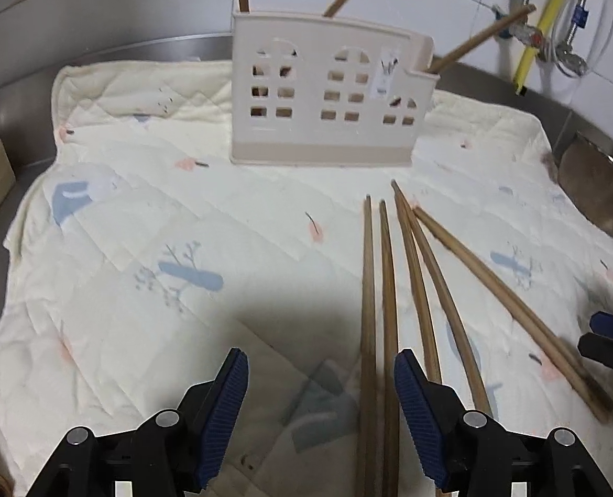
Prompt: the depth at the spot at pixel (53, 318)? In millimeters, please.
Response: 154 mm.

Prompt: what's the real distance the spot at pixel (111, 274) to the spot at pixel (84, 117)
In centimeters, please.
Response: 23 cm.

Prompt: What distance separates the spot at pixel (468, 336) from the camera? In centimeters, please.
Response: 18 cm.

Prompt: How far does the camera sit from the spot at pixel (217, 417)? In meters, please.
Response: 0.08 m.

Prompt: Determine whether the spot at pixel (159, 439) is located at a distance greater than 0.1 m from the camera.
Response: Nope.

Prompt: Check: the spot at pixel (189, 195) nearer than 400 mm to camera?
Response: Yep.

